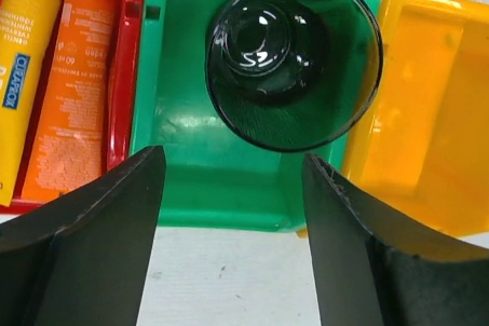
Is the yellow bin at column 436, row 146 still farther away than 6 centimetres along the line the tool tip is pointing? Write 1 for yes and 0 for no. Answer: 1
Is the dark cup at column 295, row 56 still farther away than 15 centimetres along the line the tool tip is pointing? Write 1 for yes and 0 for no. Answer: 0
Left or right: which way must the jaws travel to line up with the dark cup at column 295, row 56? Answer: The dark cup at column 295, row 56? right.
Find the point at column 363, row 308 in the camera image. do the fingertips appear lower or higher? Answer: In the camera image, the fingertips appear higher than the point at column 363, row 308.
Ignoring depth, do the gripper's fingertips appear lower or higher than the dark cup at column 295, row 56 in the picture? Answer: The gripper's fingertips are lower in the picture.
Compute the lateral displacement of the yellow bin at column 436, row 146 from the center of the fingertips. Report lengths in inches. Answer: About 6.0 inches to the right.
